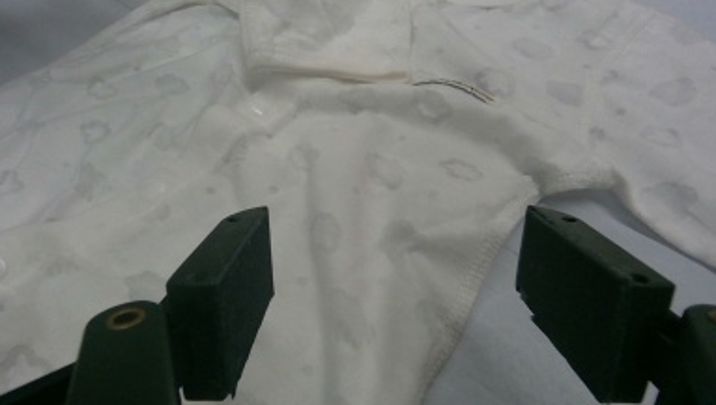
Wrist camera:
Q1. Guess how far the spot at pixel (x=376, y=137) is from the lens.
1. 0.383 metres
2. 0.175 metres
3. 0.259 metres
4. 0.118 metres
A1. 2.

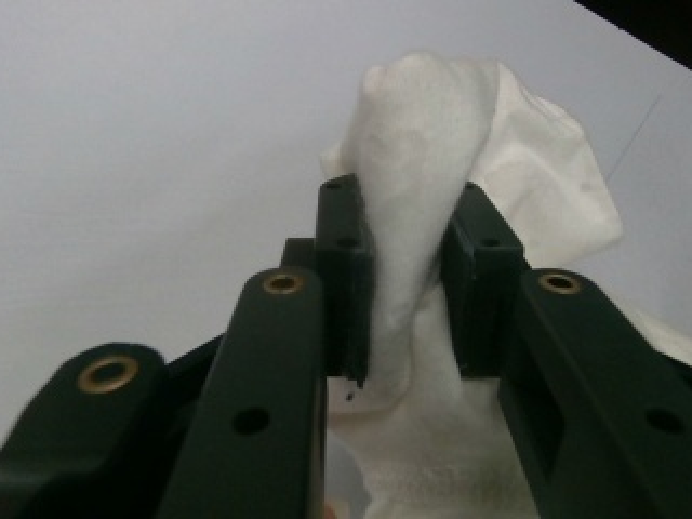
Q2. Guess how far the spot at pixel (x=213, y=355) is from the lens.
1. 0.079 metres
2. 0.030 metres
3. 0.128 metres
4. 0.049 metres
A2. 1.

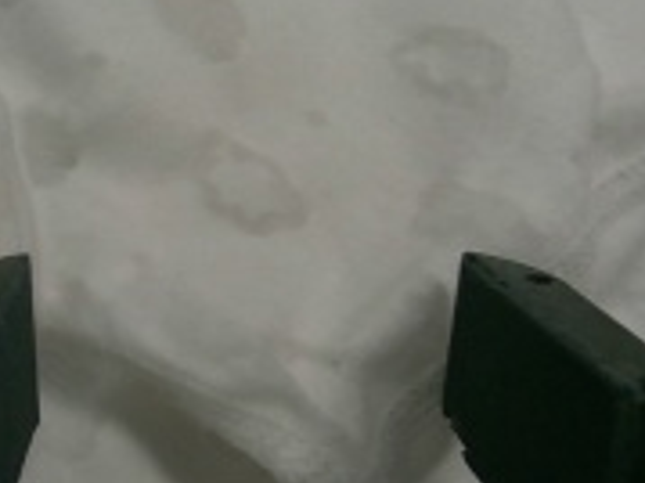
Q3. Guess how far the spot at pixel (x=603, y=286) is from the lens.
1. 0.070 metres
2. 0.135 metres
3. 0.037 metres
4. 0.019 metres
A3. 2.

